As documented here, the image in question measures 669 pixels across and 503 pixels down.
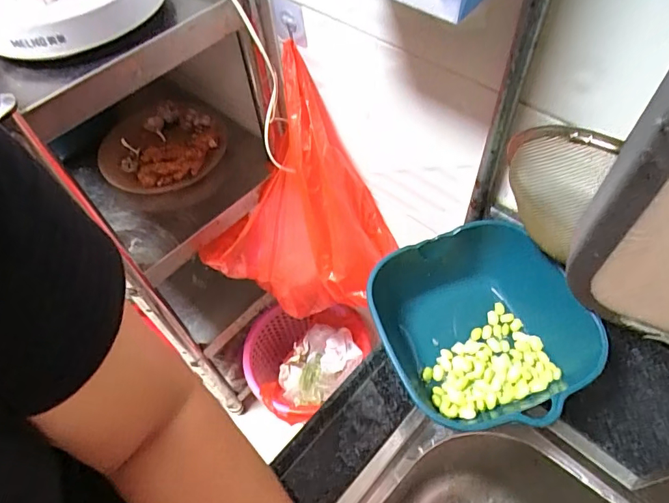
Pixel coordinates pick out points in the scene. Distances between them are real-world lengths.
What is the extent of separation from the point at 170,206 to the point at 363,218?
32.5cm

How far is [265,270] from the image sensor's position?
0.767 m

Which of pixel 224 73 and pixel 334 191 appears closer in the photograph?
pixel 334 191

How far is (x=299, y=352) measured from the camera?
1.107m

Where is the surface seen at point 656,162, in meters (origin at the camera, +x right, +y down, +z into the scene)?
(0.073, -0.020, 0.106)

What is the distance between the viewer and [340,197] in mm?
641

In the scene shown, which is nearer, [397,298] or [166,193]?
[397,298]

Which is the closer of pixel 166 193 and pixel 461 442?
pixel 461 442

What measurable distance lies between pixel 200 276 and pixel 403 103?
678 mm

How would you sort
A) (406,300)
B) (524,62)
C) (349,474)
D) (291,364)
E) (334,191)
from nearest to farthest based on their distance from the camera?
(524,62) < (349,474) < (406,300) < (334,191) < (291,364)

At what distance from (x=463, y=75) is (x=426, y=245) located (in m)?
0.165

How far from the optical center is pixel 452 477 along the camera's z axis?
573 millimetres

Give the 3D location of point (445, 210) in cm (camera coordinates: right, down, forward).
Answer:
(14.9, -5.5, 62.9)

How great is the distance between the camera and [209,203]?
77.3 cm

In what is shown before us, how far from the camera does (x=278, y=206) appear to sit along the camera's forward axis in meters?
0.708

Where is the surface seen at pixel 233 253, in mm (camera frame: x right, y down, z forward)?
(-160, 4, 742)

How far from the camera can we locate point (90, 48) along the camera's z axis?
47.2 cm

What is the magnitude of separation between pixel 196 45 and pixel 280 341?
747mm

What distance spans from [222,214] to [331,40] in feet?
1.019

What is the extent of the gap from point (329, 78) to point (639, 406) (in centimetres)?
50.7

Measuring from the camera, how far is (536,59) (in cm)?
37.7

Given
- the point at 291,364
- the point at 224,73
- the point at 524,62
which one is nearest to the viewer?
the point at 524,62

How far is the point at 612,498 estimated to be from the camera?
408 millimetres
